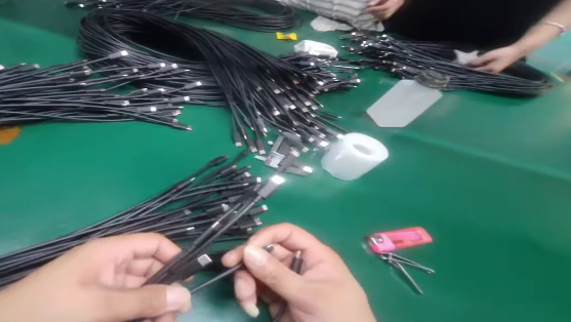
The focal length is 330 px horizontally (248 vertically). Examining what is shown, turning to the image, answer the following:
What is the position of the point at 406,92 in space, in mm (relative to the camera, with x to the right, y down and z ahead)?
(185, -149, 570)

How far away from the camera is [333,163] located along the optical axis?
0.47 metres

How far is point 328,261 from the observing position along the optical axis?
28.9cm

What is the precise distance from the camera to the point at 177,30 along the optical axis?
0.51m

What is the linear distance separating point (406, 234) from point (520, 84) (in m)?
0.74

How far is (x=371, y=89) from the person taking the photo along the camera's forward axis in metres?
0.75

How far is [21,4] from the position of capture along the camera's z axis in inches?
19.12

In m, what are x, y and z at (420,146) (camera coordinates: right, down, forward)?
(0.232, -0.040, 0.667)

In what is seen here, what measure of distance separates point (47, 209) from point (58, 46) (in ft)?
1.28

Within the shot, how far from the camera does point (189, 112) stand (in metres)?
0.45

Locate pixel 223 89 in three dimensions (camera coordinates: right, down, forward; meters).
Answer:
(-0.095, -0.146, 0.481)

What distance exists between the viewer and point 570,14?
91.9cm

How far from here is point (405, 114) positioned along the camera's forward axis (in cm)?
59.5

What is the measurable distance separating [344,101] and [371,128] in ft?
0.30

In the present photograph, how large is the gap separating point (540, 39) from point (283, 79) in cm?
73.8

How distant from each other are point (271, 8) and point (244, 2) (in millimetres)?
87

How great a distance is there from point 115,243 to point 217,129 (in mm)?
265

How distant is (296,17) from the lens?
87.5 centimetres
